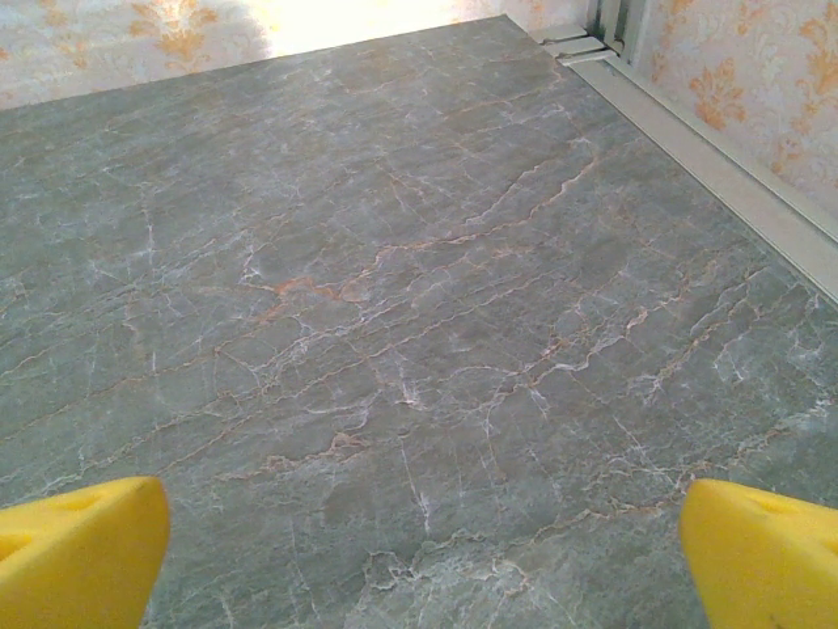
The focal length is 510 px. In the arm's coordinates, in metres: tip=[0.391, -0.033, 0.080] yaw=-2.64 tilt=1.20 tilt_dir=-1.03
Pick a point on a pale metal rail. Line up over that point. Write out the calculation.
Pale metal rail: pixel (707, 144)
Going straight down, the gripper lands at: (450, 596)
Gap right in the image ≈ 0.162 m
Gap up in the image ≈ 0.242 m
Image right, in the arm's axes = (cos(yaw), sin(yaw)) = (cos(-2.64), sin(-2.64)) = (-0.877, -0.481)
Image up, in the arm's axes = (-sin(yaw), cos(yaw)) = (0.481, -0.877)
Move = gap right × image right + gap up × image up = 0.162 × (-0.877, -0.481) + 0.242 × (0.481, -0.877) = (-0.026, -0.290) m
Goal = tip + move = (0.391, -0.033) + (-0.026, -0.290) = (0.365, -0.323) m
Length of the move = √((-0.026)² + (-0.290)²) = 0.291 m
Lined up before the move (within 0.02 m)? 0.291 ≥ 0.02, so no
